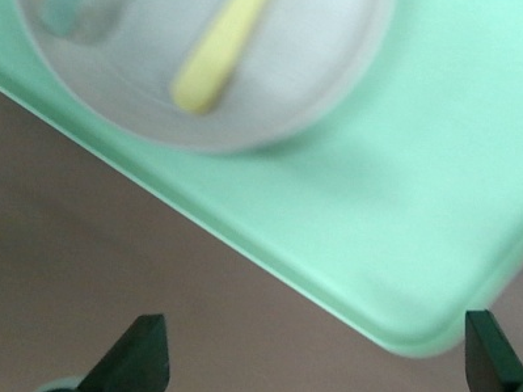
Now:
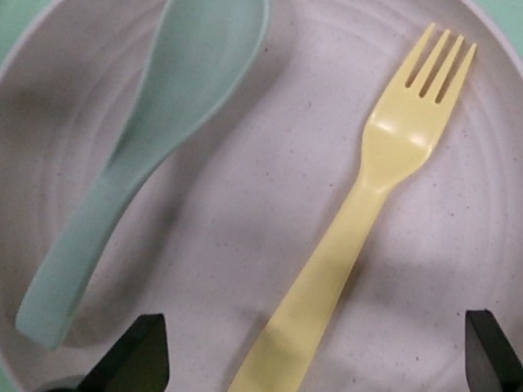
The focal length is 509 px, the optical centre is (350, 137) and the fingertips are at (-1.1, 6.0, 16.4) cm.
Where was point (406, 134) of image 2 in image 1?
out of view
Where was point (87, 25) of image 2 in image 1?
out of view
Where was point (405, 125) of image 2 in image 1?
out of view
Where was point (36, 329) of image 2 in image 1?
[54, 19]
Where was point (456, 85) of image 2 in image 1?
out of view
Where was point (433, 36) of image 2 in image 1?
out of view
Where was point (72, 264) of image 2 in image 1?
out of view
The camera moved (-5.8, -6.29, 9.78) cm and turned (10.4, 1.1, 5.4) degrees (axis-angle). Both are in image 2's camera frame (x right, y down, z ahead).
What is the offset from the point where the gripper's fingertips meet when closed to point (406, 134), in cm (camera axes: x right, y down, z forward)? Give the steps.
In image 1: out of view, so can't triangulate
Depth by eye ≈ 18.1 cm
Right of the camera = (x - centre x) * depth / focal length = (406 - 350) * 18.1 / 509 = 2.0 cm
Down from the camera = (y - centre y) * depth / focal length = (134 - 137) * 18.1 / 509 = -0.1 cm
Offset = (right, down, depth) - fingertips = (2.0, -0.1, 18.1) - (-1.1, 6.0, 16.4) = (3.1, -6.1, 1.7) cm
Would the fingertips close on that exact spot? no
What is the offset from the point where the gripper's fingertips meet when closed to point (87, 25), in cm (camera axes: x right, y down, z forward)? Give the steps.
In image 1: out of view, so can't triangulate
Depth by eye ≈ 17.3 cm
Right of the camera = (x - centre x) * depth / focal length = (87 - 350) * 17.3 / 509 = -8.9 cm
Down from the camera = (y - centre y) * depth / focal length = (25 - 137) * 17.3 / 509 = -3.8 cm
Offset = (right, down, depth) - fingertips = (-8.9, -3.8, 17.3) - (-1.1, 6.0, 16.4) = (-7.8, -9.8, 0.9) cm
Would the fingertips close on that exact spot? no
